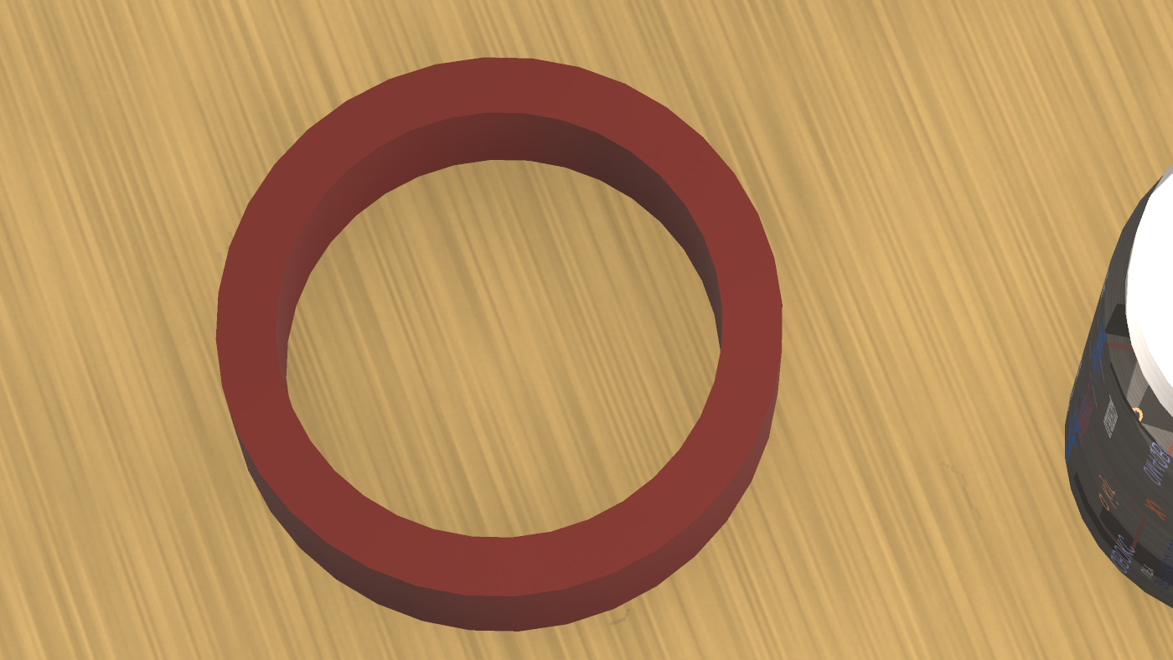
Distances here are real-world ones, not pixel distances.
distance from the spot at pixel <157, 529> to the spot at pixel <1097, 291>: 16.9 cm
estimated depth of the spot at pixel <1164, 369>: 70.9 cm
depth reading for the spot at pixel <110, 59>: 83.1 cm
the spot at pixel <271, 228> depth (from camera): 79.5 cm
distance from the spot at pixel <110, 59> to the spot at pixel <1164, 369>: 21.9 cm
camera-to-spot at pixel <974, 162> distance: 82.3 cm
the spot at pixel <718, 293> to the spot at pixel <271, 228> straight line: 7.7 cm
